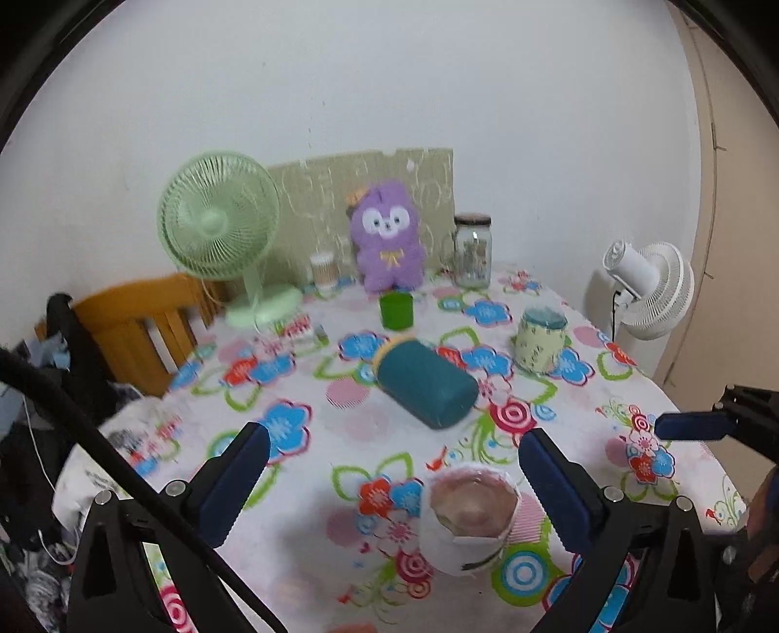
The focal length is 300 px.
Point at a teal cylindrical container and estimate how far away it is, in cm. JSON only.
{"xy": [423, 381], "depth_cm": 29.2}
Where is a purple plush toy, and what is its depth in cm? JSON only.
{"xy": [385, 220], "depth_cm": 55.5}
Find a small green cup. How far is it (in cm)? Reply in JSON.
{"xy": [396, 306], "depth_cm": 44.7}
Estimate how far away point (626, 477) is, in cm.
20.3
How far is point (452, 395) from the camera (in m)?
0.274
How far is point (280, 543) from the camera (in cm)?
19.7
